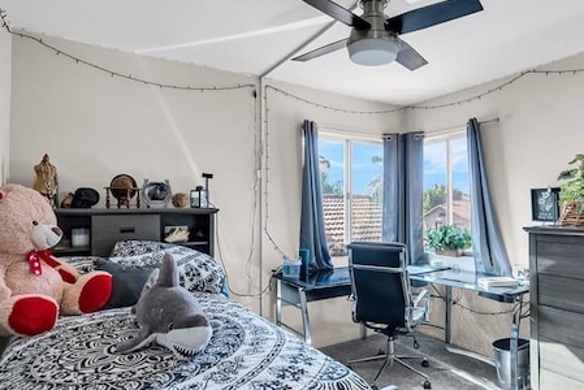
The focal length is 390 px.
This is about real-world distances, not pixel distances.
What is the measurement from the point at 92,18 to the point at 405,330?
2.96 metres

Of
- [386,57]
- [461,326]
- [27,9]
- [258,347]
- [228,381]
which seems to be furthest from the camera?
[461,326]

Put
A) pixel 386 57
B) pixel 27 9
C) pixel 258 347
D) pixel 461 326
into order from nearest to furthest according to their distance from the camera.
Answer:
pixel 258 347, pixel 386 57, pixel 27 9, pixel 461 326

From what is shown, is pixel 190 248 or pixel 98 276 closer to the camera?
pixel 98 276

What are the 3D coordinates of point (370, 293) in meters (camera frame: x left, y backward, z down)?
(-0.61, -2.93, 0.76)

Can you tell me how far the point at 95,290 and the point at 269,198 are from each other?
1744mm

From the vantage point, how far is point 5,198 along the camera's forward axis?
1.99m

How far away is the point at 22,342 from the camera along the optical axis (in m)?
1.76

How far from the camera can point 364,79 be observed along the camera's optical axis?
352 cm

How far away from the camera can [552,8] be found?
2.13m

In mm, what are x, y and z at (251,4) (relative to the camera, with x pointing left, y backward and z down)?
(214, -2322, -1089)

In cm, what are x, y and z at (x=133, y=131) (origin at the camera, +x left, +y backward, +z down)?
(116, -312, -47)

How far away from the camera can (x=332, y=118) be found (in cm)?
396

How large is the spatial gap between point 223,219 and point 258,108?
40.6 inches

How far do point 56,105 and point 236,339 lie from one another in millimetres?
2190

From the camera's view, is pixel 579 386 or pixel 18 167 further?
pixel 18 167

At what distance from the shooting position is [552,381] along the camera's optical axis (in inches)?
89.5

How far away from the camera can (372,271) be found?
2.87 m

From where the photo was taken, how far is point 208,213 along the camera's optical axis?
3058 mm

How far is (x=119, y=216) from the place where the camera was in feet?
9.26

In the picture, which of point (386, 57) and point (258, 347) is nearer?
point (258, 347)

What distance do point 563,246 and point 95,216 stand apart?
9.97ft

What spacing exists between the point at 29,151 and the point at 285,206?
1.91 m
